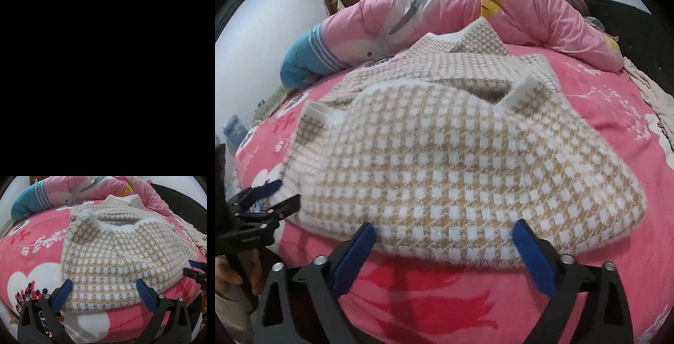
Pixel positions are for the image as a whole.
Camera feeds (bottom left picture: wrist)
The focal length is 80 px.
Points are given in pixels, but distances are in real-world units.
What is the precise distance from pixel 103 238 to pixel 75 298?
113 millimetres

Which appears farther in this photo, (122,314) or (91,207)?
(91,207)

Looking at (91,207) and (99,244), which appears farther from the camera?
(91,207)

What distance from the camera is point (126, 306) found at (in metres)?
0.088

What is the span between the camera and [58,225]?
214 mm

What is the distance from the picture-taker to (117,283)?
0.323 ft

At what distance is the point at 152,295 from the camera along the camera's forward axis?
0.202 ft

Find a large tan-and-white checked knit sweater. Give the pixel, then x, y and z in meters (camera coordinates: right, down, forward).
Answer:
(110,256), at (0.011, -0.006, 0.119)

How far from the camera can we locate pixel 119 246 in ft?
0.444

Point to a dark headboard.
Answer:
(182,205)

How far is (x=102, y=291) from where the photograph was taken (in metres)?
0.090

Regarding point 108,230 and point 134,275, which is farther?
point 108,230

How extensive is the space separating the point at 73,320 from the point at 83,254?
0.322ft

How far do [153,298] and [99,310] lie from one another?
0.064 metres

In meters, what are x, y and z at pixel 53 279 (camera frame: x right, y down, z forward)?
(-0.079, 0.032, 0.106)

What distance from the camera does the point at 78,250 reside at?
126 mm

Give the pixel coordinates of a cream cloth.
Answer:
[195, 233]

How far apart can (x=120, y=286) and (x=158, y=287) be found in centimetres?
6.0

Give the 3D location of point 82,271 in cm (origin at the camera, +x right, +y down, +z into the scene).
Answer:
(-2.9, 1.5, 10.7)

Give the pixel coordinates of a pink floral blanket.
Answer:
(32, 248)

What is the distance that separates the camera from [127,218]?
0.193 m
